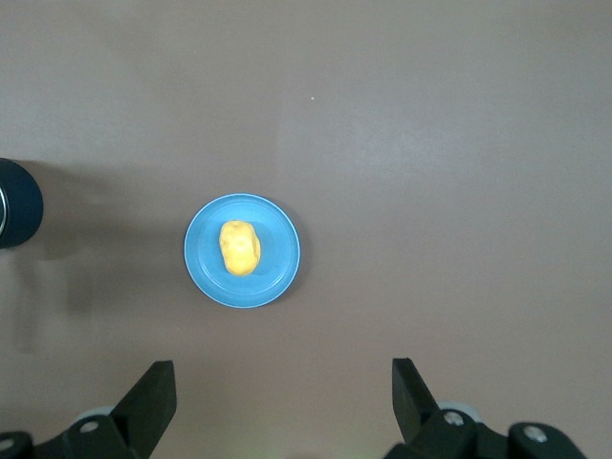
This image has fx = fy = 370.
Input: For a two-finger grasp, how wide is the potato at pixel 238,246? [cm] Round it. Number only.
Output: 6
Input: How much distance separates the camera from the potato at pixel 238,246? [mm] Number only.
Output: 593
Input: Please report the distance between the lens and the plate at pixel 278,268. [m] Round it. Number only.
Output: 0.65
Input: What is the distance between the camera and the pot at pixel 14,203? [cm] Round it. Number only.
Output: 57
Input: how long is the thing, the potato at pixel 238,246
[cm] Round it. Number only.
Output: 9
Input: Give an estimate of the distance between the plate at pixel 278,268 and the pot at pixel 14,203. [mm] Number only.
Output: 429
